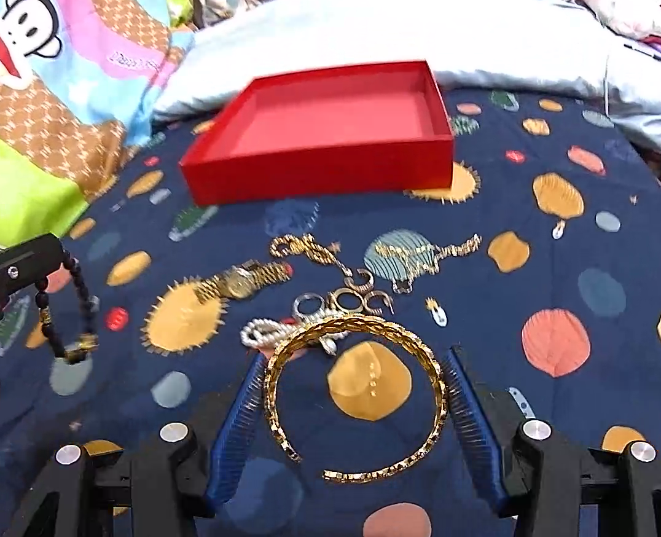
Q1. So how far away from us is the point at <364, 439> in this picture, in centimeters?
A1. Approx. 18.2 cm

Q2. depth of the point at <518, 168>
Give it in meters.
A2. Approx. 0.318 m

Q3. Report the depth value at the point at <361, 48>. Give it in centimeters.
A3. Approx. 54.4 cm

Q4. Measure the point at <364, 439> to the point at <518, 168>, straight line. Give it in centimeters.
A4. Approx. 27.8 cm

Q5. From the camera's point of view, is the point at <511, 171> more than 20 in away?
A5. No

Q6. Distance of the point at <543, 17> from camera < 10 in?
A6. No

